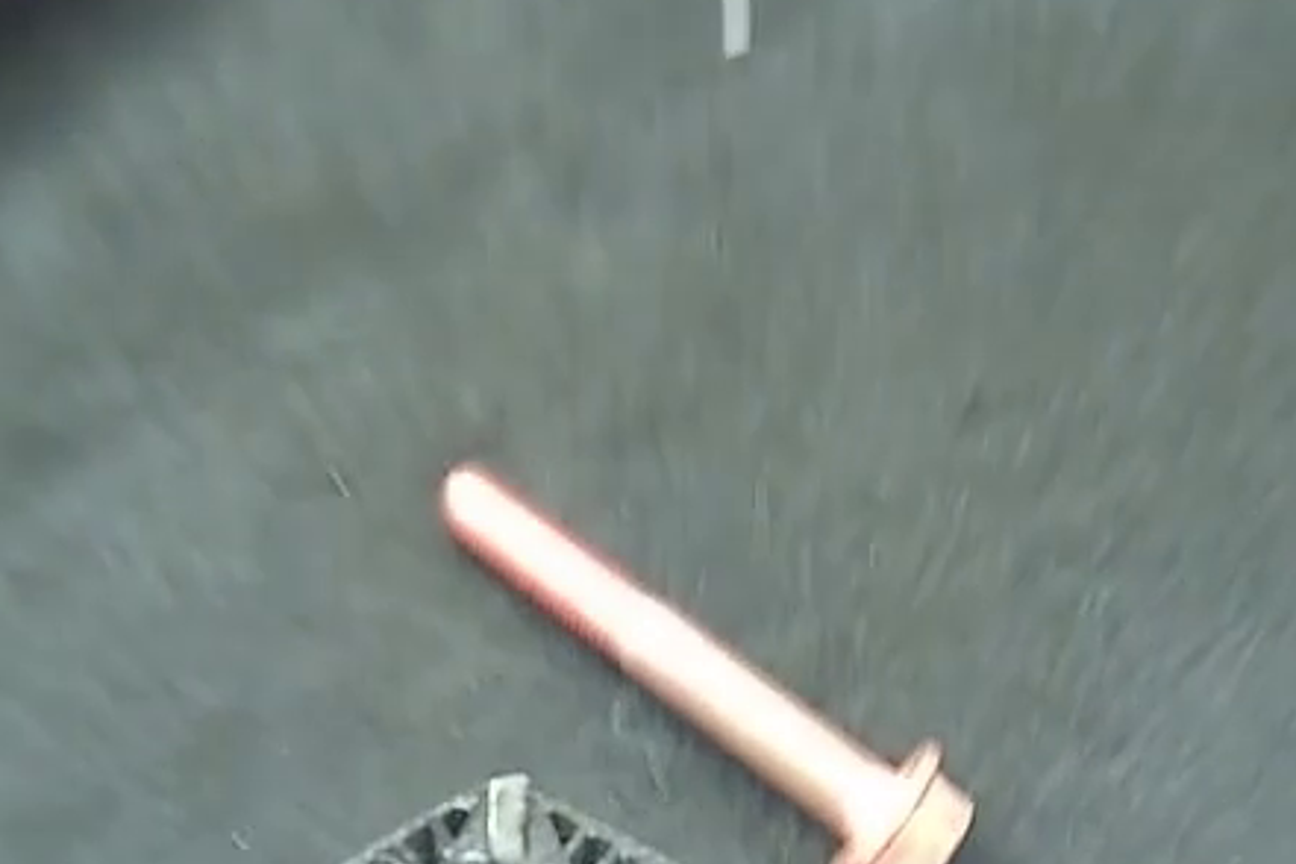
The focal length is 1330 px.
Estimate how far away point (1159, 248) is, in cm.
17.6
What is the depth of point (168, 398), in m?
0.17
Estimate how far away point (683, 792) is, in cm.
16.6
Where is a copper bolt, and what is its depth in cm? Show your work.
Location: (703, 677)
Endpoints: (515, 590), (952, 854)
Apparent span = √((952 - 515)² + (854 - 590)²) = 511 px
Actual span ≈ 6.2 cm
Distance from the camera = focal length · actual span / apparent span = 1330 · 6.2 / 511 = 16.1 cm
